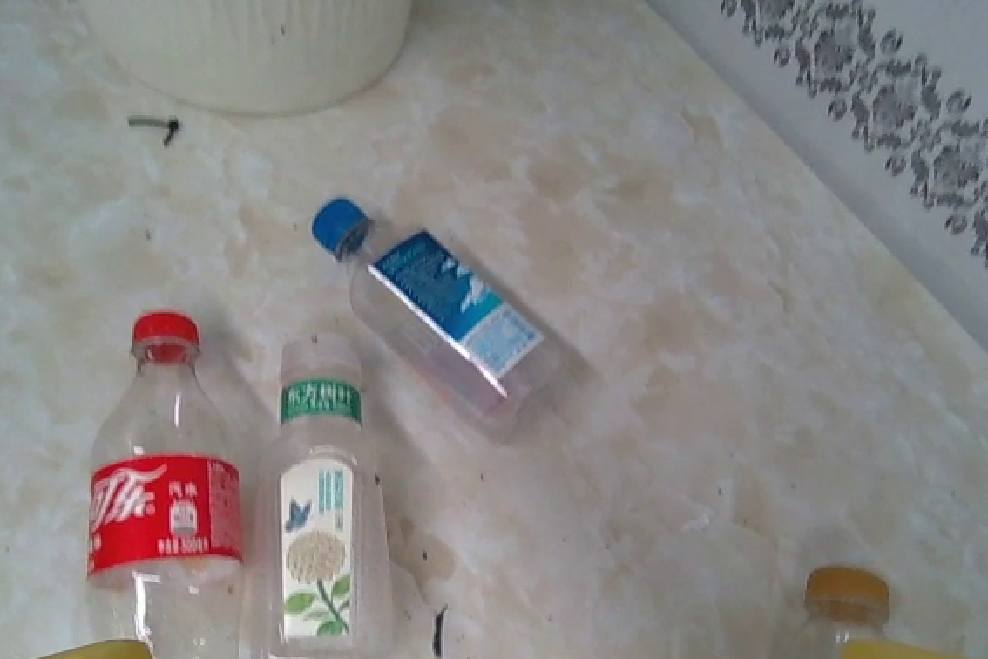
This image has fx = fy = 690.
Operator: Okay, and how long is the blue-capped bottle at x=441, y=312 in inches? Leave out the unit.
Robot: 6.2
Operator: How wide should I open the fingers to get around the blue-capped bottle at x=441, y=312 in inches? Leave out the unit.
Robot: 2.4
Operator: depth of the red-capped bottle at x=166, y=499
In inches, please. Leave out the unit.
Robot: 11.1
